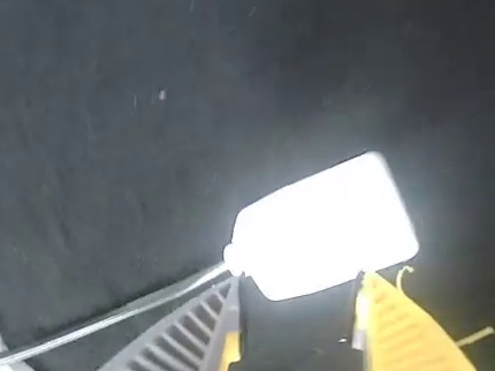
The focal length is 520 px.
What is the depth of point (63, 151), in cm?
15.4
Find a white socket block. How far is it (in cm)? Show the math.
Pixel: (324, 227)
Opposite edges: (297, 182), (338, 285)
Span in pixels = √((338 − 297)² + (285 − 182)²) = 111 px
Actual span ≈ 3.2 cm
Depth = focal length × actual span ÷ span in pixels = 520 × 3.2 ÷ 111 = 15.0 cm
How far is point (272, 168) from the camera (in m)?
0.160
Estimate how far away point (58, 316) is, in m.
0.182
